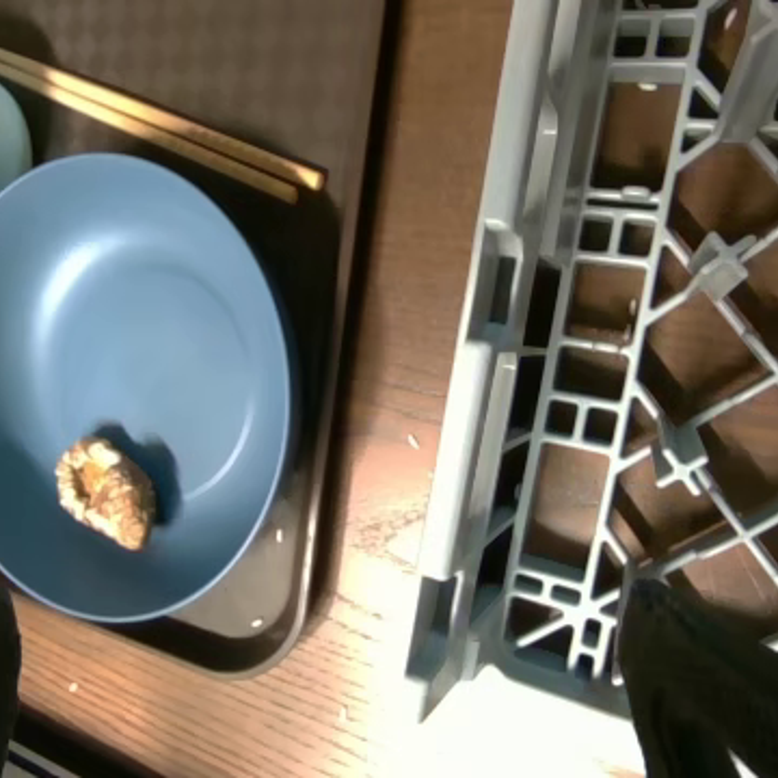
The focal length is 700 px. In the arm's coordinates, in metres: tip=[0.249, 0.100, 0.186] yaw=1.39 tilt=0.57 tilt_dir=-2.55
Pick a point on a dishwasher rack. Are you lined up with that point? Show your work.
Dishwasher rack: at (552, 392)
Where the gripper would land: (530, 467)
Error right in the picture ≈ 0.007 m
Error up in the picture ≈ 0.028 m
Picture right, in the arm's axes = (cos(yaw), sin(yaw)) = (cos(1.39), sin(1.39)) = (0.180, 0.984)
Picture up, in the arm's axes = (-sin(yaw), cos(yaw)) = (-0.984, 0.180)
Move = error right × picture right + error up × picture up = 0.007 × (0.180, 0.984) + 0.028 × (-0.984, 0.180) = (-0.026, 0.012) m
Target = tip + move = (0.249, 0.100) + (-0.026, 0.012) = (0.223, 0.112) m
Length of the move = √((-0.026)² + 0.012²) = 0.029 m
Lined up (within 0.02 m)? 0.029 ≥ 0.02, so no
